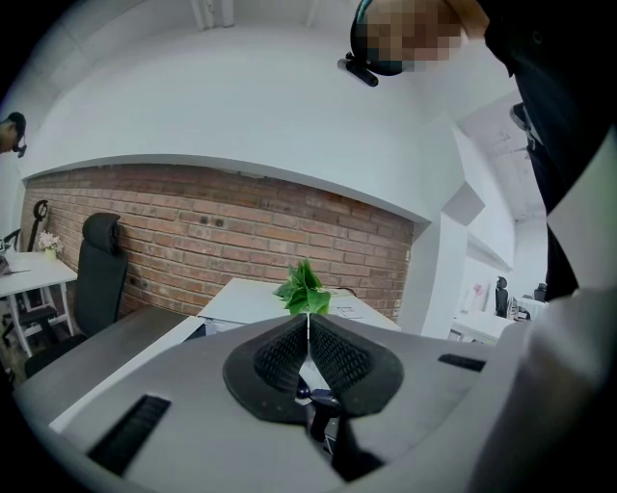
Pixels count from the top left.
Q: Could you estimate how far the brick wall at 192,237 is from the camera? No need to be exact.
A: approx. 518 mm
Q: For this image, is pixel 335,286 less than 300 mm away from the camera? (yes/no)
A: no
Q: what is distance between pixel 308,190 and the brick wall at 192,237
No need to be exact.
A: approx. 549 mm
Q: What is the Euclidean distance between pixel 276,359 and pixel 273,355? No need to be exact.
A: approx. 5 mm
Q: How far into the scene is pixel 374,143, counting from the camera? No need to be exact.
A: approx. 568 mm
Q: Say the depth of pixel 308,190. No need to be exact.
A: approx. 632 mm
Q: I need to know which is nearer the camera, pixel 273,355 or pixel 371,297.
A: pixel 273,355
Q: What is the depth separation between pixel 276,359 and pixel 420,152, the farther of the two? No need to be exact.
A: approx. 589 mm
